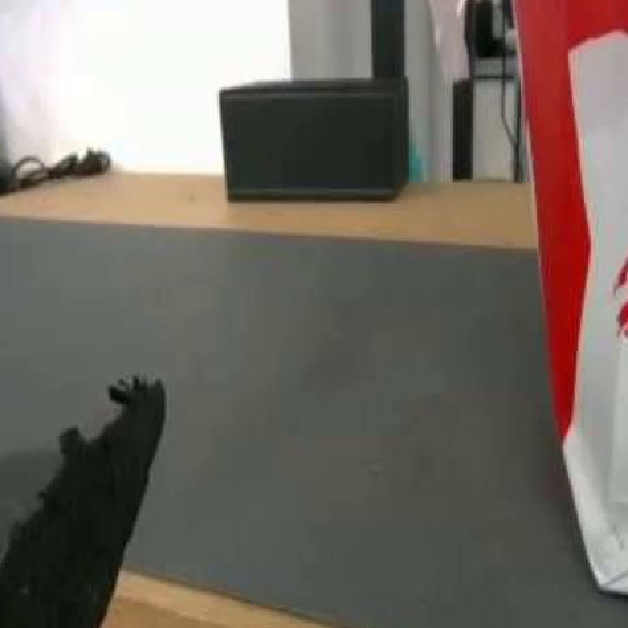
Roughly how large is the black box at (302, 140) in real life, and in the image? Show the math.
Real span ≈ 21.1 cm
Opposite edges: (223, 142), (407, 138)
Span in pixels = sqrt((407 - 223)^2 + (142 - 138)^2) = 184 px
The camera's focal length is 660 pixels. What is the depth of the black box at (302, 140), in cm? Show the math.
Depth = focal length * real span / span in pixels = 660 * 21.1 / 184 = 75.7 cm
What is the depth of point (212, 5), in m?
0.879
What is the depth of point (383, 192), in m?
0.740
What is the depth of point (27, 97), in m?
1.048
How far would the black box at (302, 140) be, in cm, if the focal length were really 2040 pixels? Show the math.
Depth = focal length * real span / span in pixels = 2040 * 21.1 / 184 = 233.9 cm
